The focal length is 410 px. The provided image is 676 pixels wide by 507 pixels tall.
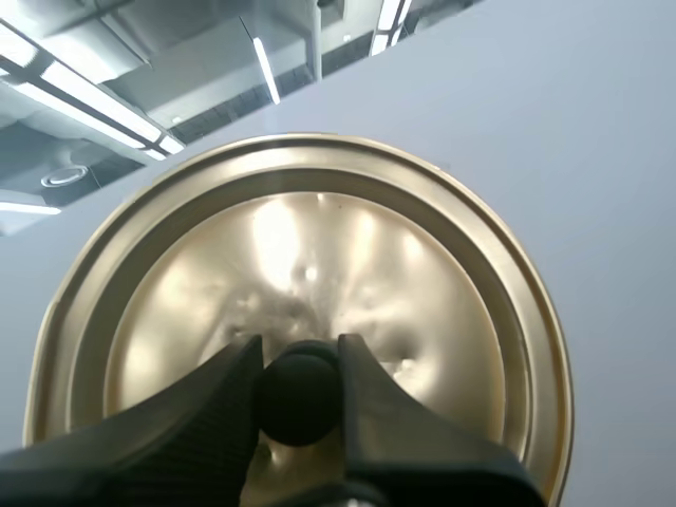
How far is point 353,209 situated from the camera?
15.6 centimetres

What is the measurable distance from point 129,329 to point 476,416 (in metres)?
0.128

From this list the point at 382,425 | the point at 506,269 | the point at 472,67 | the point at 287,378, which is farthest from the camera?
the point at 472,67

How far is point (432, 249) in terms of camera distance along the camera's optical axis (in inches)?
6.01

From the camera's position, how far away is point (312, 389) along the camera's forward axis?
11.2 cm

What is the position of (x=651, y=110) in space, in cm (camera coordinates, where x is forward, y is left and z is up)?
(29.0, -21.8, 10.1)

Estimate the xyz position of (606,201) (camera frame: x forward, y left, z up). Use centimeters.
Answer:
(27.5, -17.6, 3.5)

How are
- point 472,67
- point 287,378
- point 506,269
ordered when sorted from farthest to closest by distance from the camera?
point 472,67 > point 506,269 > point 287,378

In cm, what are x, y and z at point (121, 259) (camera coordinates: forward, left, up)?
(14.5, 7.9, -0.2)

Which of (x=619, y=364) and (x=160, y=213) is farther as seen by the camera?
(x=619, y=364)

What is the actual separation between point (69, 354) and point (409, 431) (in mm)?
128

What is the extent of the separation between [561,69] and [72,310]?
339 mm

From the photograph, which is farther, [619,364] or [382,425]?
[619,364]

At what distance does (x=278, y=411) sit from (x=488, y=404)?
0.076m

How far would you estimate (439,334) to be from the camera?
146mm

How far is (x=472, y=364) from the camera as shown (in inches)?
5.71

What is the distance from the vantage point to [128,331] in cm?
14.9

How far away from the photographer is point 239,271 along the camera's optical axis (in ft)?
0.489

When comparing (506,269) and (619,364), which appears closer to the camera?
(506,269)

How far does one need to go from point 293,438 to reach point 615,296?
240 mm

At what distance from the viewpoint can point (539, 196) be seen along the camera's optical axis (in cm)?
27.6

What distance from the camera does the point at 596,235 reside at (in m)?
0.270

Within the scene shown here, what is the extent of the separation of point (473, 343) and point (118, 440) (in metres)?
0.116
